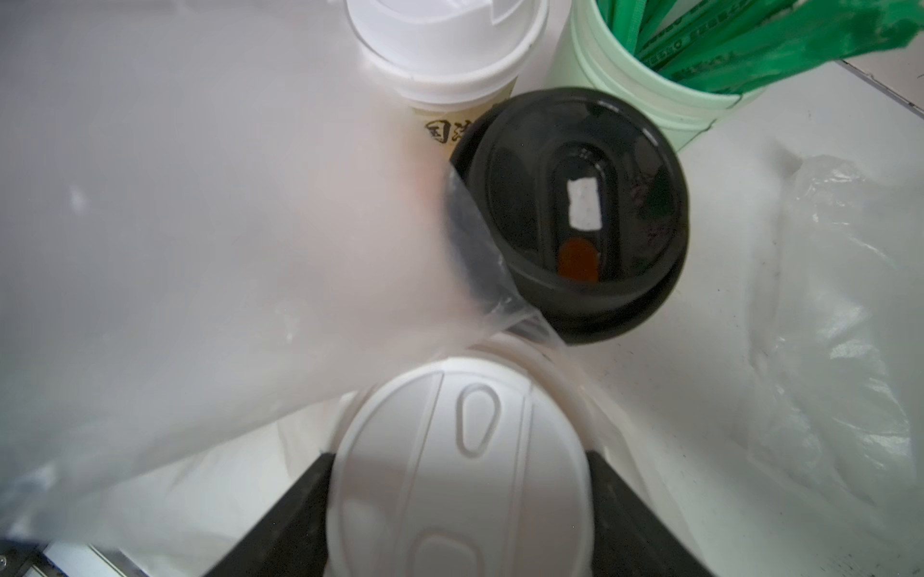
**Question:** Is the sign of range_to(the white-lidded cup at (x=464, y=414)) minus range_to(the cream cup at (x=440, y=131)) negative or positive?
**Answer:** Negative

**Question:** Advising a photographer using on-camera flash on two matching objects: which risks being overexposed, the cream cup at (x=440, y=131) or the loose black-lidded cup at (x=570, y=214)?
**Answer:** The loose black-lidded cup

